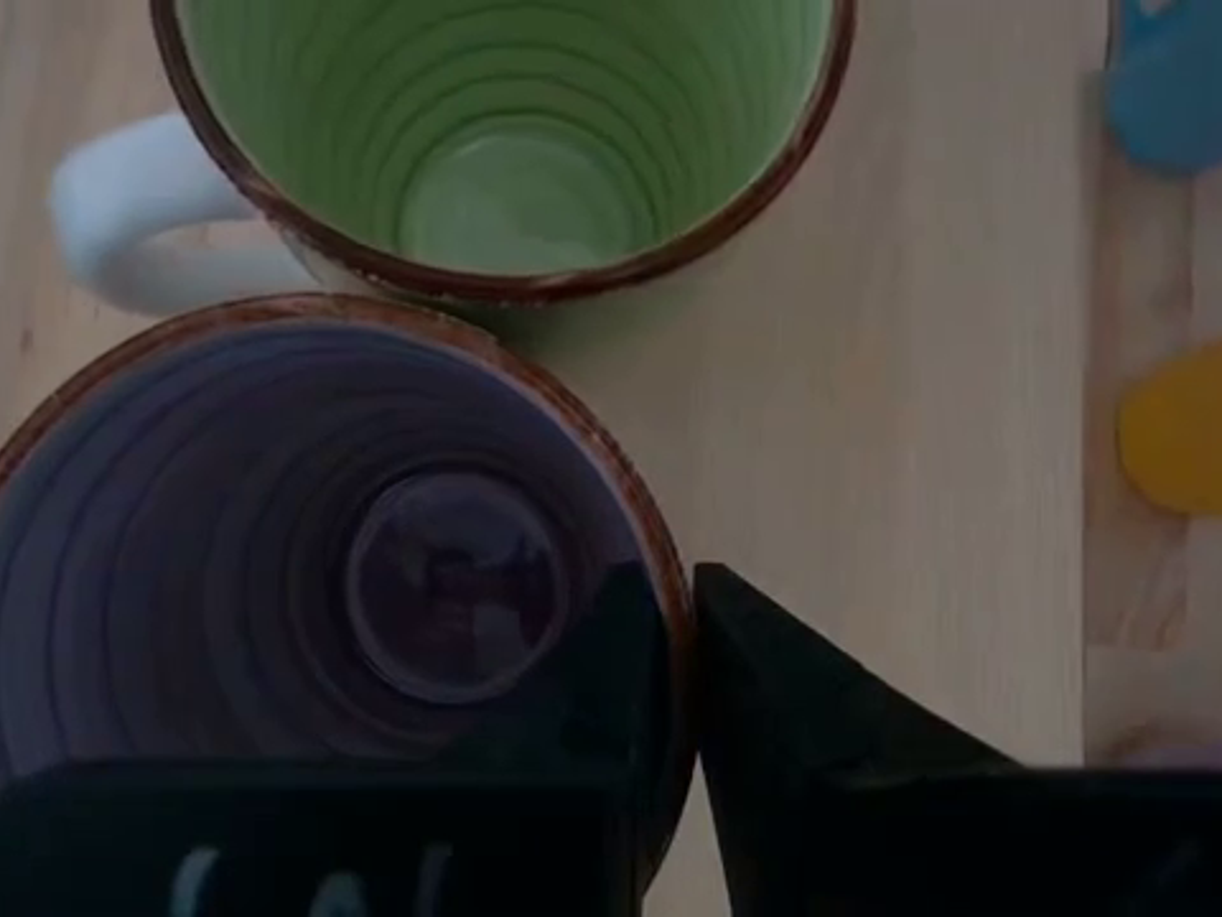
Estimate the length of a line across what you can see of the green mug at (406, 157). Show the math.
True size ~ 10.3 cm
Endpoints: (67, 157), (803, 157)
Size in pixels = 803 - 67 = 736 px
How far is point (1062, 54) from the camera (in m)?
0.224
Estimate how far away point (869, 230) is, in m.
0.212
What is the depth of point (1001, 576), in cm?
20.5
